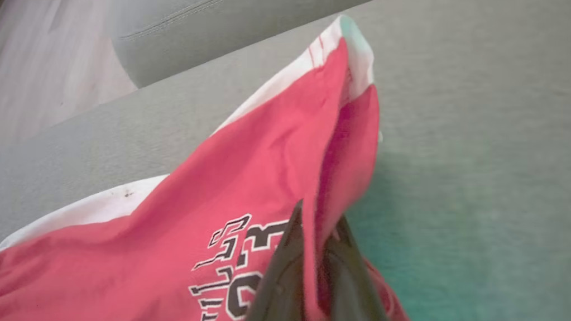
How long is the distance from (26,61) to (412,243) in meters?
2.044

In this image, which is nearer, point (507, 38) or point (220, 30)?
point (507, 38)

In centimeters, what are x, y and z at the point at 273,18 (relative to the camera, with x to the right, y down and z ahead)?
(-1.5, -19.0, 38.9)

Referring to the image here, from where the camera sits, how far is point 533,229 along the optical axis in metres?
0.112

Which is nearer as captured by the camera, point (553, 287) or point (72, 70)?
point (553, 287)

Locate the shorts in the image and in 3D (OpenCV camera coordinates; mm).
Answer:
(179, 251), at (-54, 47, 142)

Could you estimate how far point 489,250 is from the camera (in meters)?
0.116

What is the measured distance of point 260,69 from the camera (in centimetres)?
23.9

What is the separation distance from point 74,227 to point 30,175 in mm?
190

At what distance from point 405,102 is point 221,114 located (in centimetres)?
13.8

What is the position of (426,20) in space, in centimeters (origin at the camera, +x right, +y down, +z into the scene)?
(10.0, -10.0, 19.3)

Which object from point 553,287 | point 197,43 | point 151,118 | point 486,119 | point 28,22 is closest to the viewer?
point 553,287

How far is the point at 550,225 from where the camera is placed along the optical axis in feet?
0.362

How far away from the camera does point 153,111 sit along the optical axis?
27.4cm

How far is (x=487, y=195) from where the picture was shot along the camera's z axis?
0.126 m

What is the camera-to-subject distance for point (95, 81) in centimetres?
113.9

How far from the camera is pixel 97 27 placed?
1.314m

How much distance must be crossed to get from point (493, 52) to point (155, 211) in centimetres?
21.9
